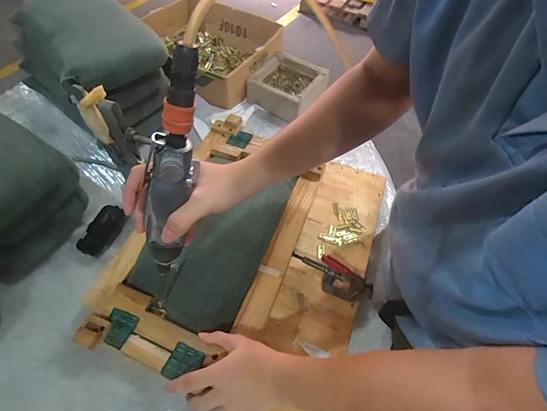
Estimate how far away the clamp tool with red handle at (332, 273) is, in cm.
54.0
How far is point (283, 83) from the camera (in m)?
0.80
